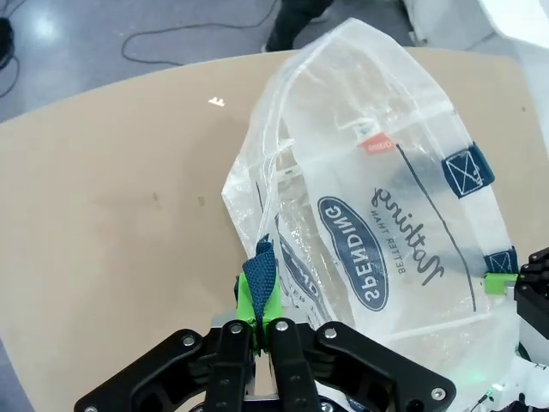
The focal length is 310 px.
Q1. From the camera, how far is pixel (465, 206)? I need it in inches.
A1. 8.7 in

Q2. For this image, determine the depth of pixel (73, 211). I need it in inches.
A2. 13.9 in

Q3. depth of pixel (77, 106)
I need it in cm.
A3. 35.8 cm

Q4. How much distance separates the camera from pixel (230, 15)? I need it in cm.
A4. 131.8 cm

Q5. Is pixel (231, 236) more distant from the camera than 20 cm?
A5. yes

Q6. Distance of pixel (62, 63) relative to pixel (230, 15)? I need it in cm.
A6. 86.7 cm

